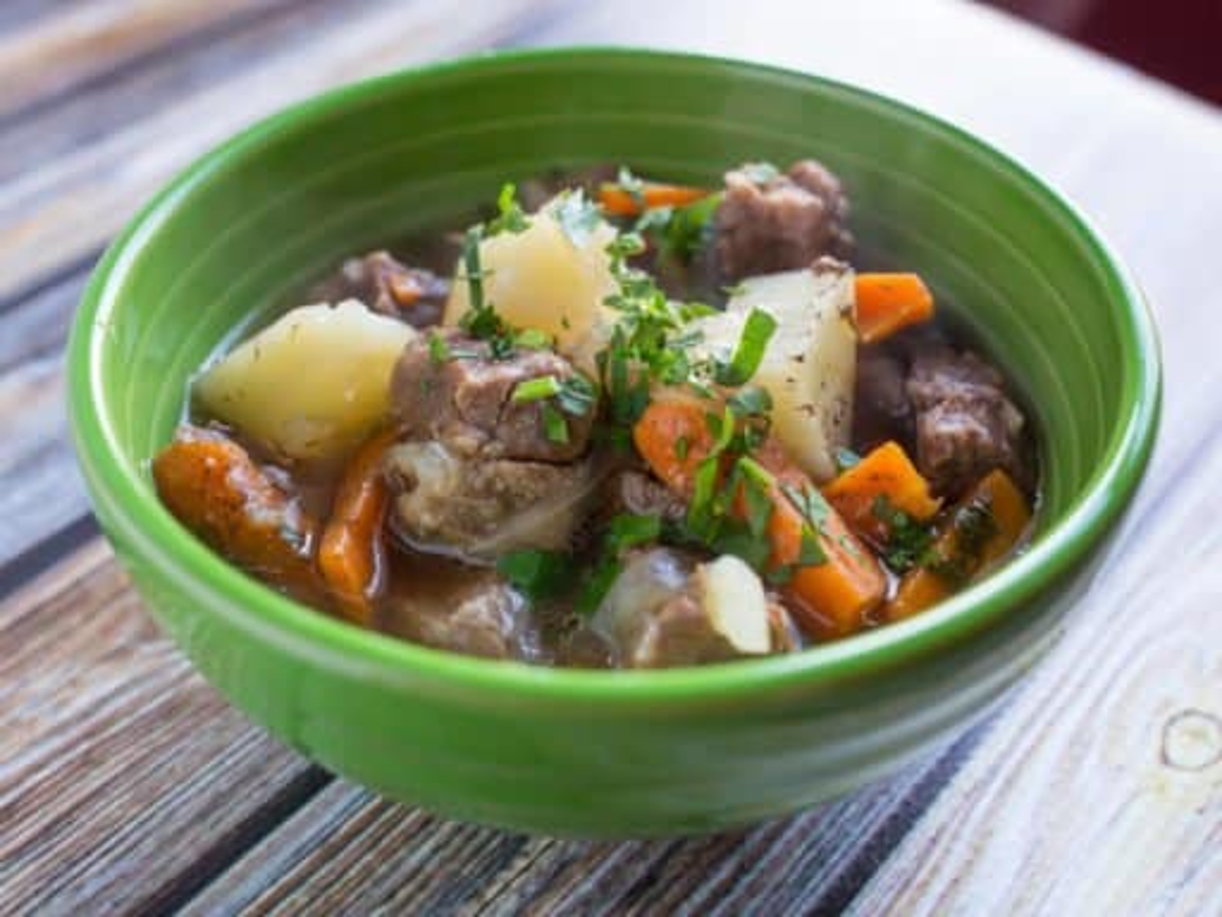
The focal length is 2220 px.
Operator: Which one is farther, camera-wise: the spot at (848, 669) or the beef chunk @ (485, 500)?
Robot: The beef chunk @ (485, 500).
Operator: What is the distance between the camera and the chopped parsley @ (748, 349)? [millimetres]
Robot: 345 millimetres.
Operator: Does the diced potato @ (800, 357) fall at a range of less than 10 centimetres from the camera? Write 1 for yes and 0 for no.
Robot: 0
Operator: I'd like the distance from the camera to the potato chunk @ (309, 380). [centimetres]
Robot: 36.2 centimetres.
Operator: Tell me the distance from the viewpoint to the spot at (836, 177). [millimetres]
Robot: 402 millimetres.
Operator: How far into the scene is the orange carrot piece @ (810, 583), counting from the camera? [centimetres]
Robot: 33.4 centimetres.
